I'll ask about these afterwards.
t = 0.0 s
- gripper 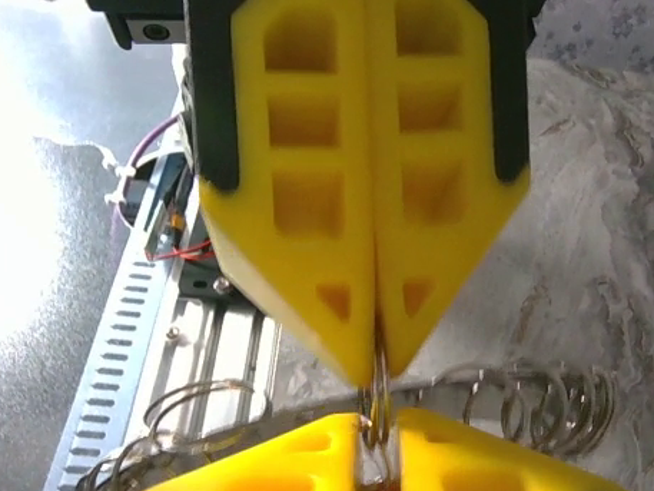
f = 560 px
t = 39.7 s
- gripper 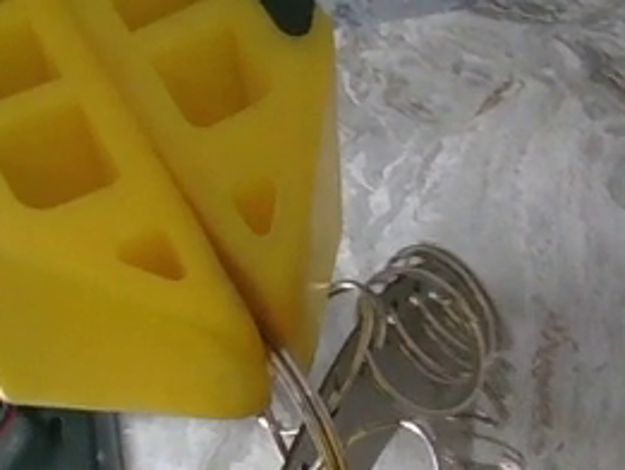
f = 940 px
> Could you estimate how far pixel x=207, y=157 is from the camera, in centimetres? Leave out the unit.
9.8
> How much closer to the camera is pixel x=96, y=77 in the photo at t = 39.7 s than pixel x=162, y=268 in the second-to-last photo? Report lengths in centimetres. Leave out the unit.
35.3
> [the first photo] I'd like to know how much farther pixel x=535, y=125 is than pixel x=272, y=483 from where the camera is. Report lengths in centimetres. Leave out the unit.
50.1
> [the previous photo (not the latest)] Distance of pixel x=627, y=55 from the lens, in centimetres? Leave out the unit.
68.6
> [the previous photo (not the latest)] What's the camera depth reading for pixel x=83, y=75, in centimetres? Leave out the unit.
56.2
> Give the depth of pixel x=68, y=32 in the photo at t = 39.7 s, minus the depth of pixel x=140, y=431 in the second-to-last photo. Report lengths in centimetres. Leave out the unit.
-28.5
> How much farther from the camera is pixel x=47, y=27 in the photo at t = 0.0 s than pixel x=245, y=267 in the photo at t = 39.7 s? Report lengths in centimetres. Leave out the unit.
50.1
